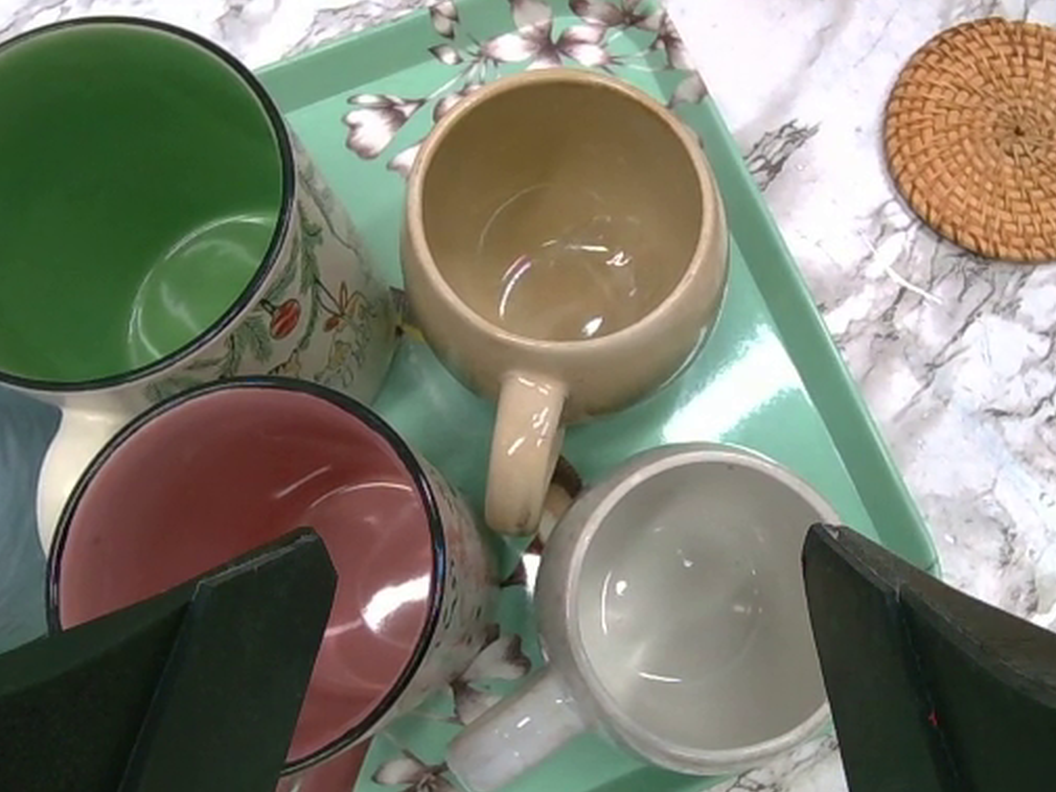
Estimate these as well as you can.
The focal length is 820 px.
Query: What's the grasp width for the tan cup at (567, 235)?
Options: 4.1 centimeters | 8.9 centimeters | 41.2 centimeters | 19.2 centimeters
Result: 8.9 centimeters
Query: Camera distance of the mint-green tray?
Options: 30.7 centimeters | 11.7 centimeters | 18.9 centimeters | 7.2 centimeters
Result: 30.7 centimeters
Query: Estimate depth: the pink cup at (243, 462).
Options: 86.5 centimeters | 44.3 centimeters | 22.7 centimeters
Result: 22.7 centimeters
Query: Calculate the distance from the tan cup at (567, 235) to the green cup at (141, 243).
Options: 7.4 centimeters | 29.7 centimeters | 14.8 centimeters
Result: 14.8 centimeters
